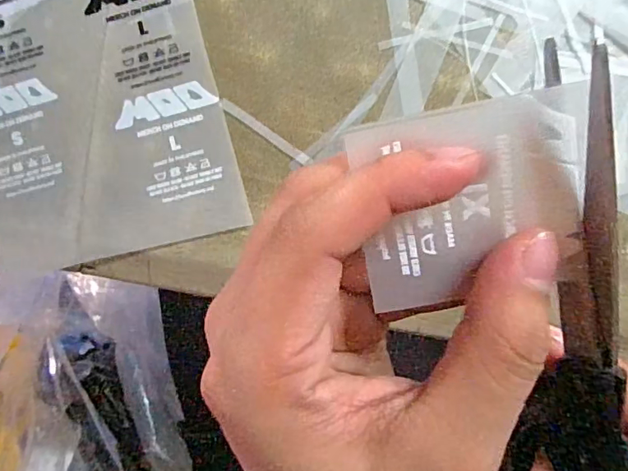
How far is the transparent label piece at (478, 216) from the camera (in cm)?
12.2
